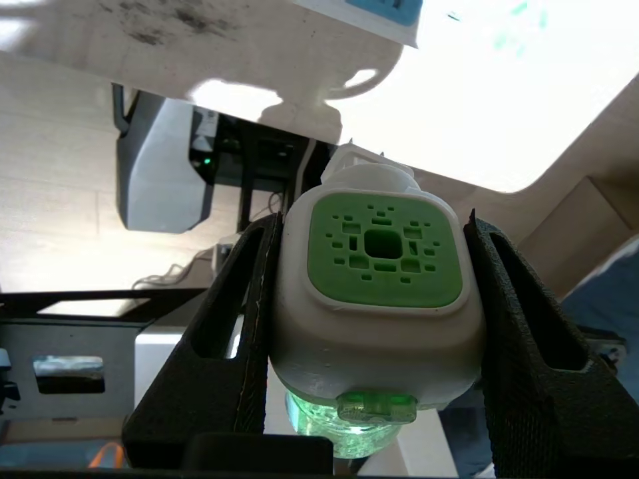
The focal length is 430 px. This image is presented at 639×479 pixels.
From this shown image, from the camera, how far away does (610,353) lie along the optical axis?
0.524 meters

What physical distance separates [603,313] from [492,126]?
1.051 meters

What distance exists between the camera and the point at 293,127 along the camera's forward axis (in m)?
0.263

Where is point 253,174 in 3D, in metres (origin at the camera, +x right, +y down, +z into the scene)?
(-0.136, -0.133, 0.901)

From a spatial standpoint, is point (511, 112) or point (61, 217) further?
point (61, 217)

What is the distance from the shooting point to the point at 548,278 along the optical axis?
1.325 m

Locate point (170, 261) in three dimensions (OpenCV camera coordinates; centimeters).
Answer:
(-49.6, 7.2, 145.5)

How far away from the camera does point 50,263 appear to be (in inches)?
56.01

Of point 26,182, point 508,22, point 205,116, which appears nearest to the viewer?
point 508,22

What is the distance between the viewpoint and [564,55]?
9.57 inches

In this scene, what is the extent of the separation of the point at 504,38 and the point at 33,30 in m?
0.235

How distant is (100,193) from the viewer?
1230mm

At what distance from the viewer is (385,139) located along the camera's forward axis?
0.276 m

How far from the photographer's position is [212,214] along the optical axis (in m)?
1.311

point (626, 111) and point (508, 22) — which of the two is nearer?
point (508, 22)

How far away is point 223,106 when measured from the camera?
24.8cm

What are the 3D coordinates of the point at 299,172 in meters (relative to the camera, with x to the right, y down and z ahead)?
(-0.042, -0.137, 0.892)

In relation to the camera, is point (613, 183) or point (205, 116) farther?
point (613, 183)

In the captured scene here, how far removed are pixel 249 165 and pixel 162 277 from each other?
798mm

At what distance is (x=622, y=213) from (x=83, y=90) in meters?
1.379

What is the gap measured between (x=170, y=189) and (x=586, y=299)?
3.527ft

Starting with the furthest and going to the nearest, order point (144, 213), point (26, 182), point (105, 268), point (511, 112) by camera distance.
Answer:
point (105, 268)
point (26, 182)
point (144, 213)
point (511, 112)

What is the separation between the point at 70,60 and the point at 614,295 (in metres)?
1.230
